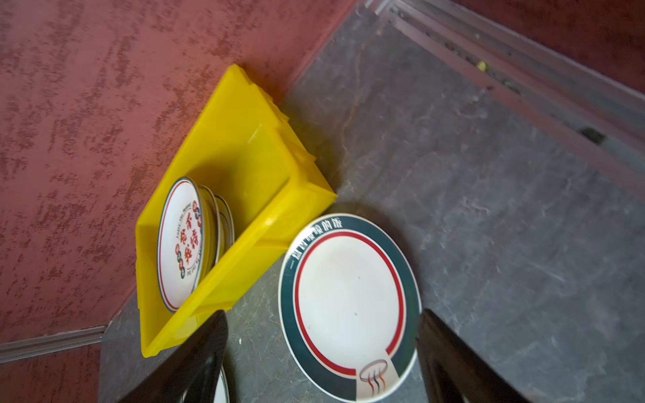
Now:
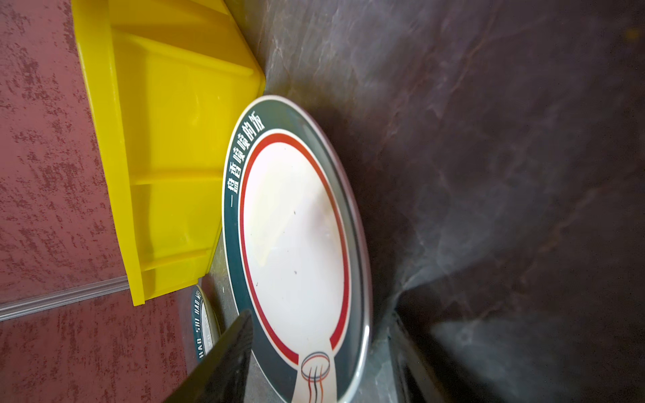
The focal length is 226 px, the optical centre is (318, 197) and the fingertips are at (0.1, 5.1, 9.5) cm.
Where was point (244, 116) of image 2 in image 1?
[326, 217]
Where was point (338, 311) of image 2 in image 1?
[393, 331]
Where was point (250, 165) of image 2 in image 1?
[318, 243]
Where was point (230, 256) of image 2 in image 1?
[284, 306]
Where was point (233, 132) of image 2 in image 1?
[312, 223]
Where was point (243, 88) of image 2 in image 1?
[325, 201]
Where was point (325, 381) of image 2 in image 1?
[384, 374]
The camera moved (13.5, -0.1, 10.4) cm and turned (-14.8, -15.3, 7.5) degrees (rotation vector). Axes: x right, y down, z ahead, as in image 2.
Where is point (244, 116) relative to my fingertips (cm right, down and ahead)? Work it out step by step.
Match in image 1: (326, 217)
Lens distortion: small
Without the rotation = (326, 217) rotated by (14.8, 15.3, -7.5) degrees = (388, 152)
Parallax in x = 388 − 244 = 144 px
Pixels from centre = 388 − 318 = 70 px
Depth = (focal length × move right − pixels from centre × move ahead) ÷ parallax = (226 × 13.5 − 70 × 10.4) ÷ 144 = (3051 − 728) ÷ 144 = 2323 ÷ 144 = 16.1 cm
Right of the camera ≈ -5.3 cm
Down from the camera ≈ -5.4 cm
From the fingertips = (right, down, depth) − fingertips = (-5.3, -5.4, 16.1) − (0.1, 5.1, 9.5) = (-5.4, -10.5, 6.6) cm
Between the fingers? no
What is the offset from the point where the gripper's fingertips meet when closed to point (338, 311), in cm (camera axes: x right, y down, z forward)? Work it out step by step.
Match in image 1: (393, 331)
Lens distortion: small
Without the rotation = (393, 331) rotated by (14.8, 15.3, -7.5) degrees = (470, 259)
Parallax in x = 470 − 338 = 132 px
Pixels from centre = 470 − 318 = 152 px
Depth = (focal length × move right − pixels from centre × move ahead) ÷ parallax = (226 × 13.5 − 152 × 10.4) ÷ 132 = (3051 − 1580.8) ÷ 132 = 1470.2 ÷ 132 = 11.1 cm
Right of the camera ≈ 1.0 cm
Down from the camera ≈ 5.2 cm
From the fingertips = (right, down, depth) − fingertips = (1.0, 5.2, 11.1) − (0.1, 5.1, 9.5) = (0.9, 0.1, 1.6) cm
Between the fingers? maybe
